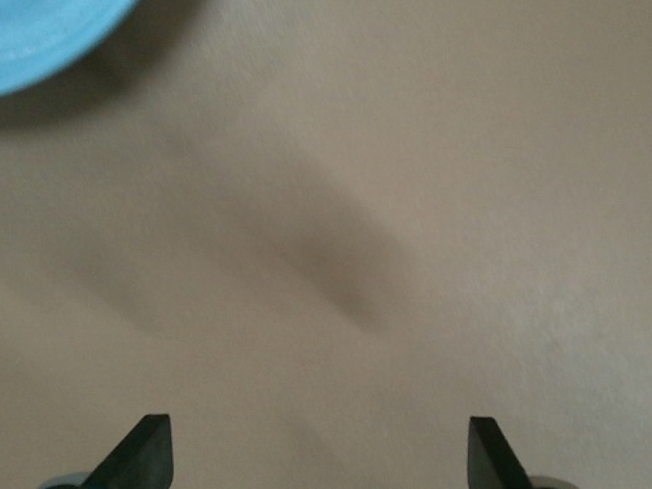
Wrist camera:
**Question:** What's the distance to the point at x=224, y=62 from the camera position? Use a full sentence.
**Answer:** Seen from the camera, the point at x=224, y=62 lies at a depth of 20 cm.

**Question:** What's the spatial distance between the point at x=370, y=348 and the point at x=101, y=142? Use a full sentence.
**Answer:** As the crow flies, the point at x=370, y=348 to the point at x=101, y=142 is 14 cm.

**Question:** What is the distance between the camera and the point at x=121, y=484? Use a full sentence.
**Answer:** Relative to the camera, the point at x=121, y=484 sits at a depth of 12 cm.

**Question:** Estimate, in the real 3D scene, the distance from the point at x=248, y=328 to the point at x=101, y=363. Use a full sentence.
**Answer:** The distance separating the point at x=248, y=328 and the point at x=101, y=363 is roughly 7 cm.

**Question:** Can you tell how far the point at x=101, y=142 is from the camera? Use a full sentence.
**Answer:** From where the picture was taken, the point at x=101, y=142 is about 20 cm away.

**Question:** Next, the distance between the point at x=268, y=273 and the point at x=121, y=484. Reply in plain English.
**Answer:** Straight-line distance, the point at x=268, y=273 to the point at x=121, y=484: 10 cm.

